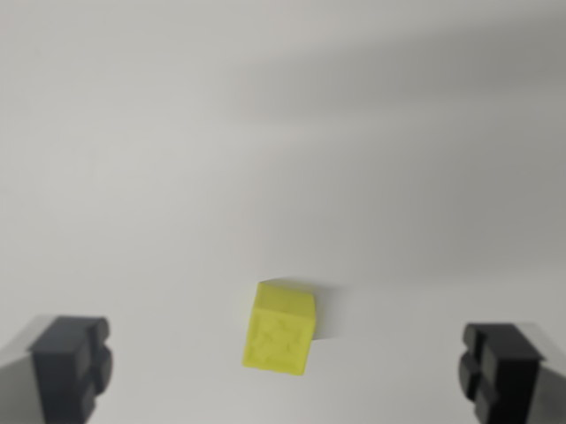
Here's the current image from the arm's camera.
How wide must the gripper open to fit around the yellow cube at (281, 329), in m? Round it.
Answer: I'd put it at 0.06 m.
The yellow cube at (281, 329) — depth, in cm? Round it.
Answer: 38 cm or so.
